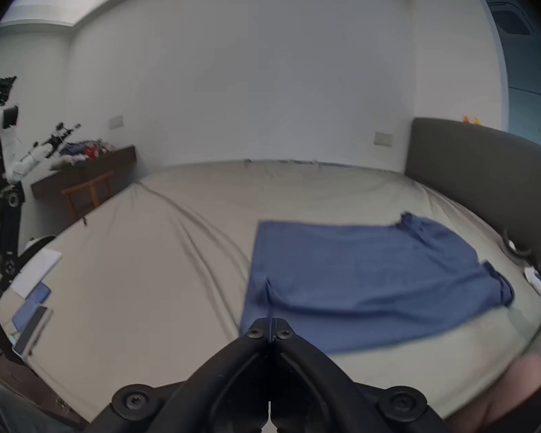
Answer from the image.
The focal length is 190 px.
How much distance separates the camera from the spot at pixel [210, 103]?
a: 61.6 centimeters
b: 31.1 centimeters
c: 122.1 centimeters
c
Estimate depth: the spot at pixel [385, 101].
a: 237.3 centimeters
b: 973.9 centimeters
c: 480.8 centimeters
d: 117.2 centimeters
d
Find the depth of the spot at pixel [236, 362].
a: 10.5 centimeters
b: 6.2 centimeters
b
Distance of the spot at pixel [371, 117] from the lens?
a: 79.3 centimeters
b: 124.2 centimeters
b
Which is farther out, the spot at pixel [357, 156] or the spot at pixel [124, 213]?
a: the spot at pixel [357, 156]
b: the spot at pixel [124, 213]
a
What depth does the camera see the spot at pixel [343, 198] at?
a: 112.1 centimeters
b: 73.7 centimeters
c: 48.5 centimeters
b
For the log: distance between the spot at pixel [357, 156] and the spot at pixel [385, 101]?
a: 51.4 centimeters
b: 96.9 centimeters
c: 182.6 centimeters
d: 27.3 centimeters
a
